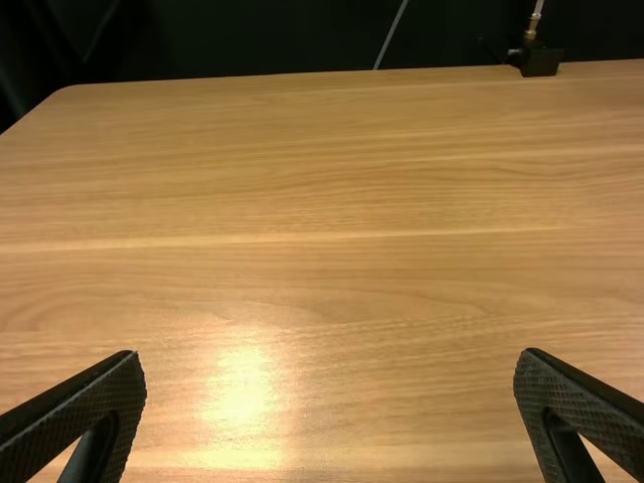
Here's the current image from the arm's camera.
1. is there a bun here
No
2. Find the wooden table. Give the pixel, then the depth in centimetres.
x=313, y=201, 35cm
